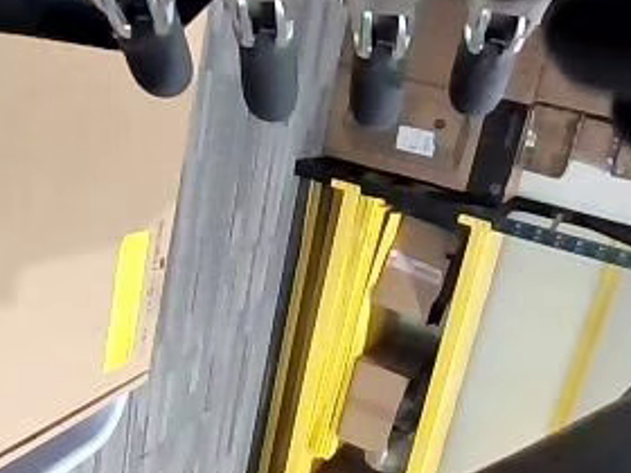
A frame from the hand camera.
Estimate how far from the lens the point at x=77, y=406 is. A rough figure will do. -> 491 mm
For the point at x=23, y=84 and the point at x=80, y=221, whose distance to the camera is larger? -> The point at x=80, y=221
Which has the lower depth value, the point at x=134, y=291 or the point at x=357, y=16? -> The point at x=357, y=16
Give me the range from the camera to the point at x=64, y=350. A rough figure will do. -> 456 mm
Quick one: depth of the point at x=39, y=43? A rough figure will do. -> 360 mm
